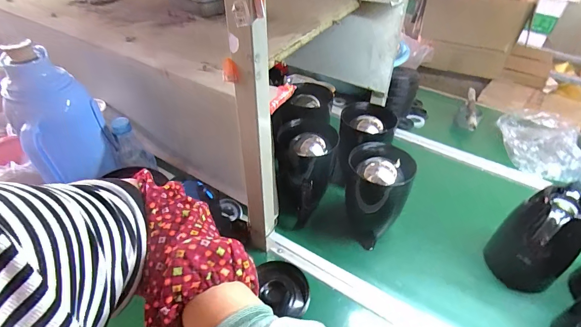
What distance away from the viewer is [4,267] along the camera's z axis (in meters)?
0.192

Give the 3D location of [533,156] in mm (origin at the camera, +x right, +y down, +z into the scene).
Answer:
(687, -20, 905)

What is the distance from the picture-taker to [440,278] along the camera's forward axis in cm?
64.6

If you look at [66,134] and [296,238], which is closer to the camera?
[66,134]

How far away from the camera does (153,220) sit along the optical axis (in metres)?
0.332

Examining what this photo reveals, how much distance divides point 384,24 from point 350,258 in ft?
1.939

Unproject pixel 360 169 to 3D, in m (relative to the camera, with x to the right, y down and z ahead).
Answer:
(0.141, 0.012, 0.653)

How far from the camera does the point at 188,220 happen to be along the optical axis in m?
0.342

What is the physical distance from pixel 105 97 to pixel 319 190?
52.9 cm

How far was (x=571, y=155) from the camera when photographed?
2.814ft

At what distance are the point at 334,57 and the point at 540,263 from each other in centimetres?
74.4

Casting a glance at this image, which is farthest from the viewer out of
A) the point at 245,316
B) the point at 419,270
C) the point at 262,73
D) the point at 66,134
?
the point at 419,270

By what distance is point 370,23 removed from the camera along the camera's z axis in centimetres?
86.4

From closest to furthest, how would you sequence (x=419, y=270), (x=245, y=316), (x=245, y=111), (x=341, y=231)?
(x=245, y=316), (x=245, y=111), (x=419, y=270), (x=341, y=231)

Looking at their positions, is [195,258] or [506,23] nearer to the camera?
[195,258]

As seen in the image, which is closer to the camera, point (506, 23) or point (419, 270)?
point (419, 270)

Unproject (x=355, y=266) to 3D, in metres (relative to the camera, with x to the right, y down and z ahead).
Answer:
(0.138, 0.217, 0.684)

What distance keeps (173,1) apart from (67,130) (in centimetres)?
39.2

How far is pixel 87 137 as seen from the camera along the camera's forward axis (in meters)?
0.618

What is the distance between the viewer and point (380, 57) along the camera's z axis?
0.933 metres

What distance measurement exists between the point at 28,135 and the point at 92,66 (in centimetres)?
23.5

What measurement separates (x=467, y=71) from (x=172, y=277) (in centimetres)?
169.0

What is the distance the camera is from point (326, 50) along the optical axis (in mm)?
1014
